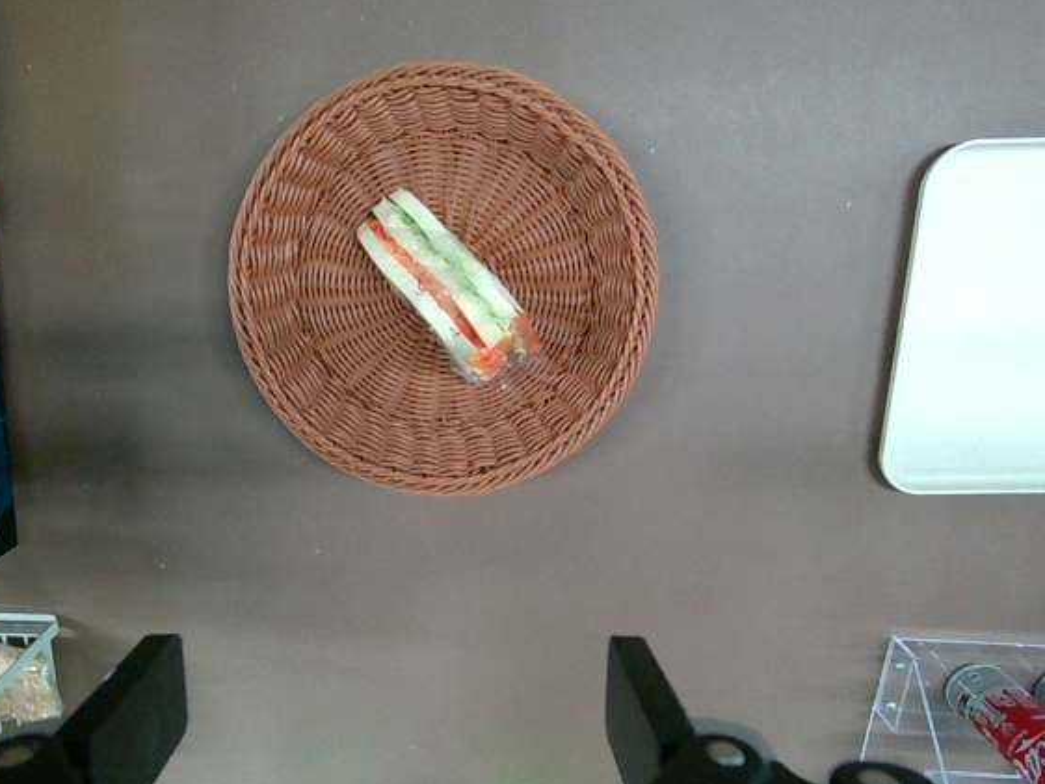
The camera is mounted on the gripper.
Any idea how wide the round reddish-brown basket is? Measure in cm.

Maybe 29.2cm.

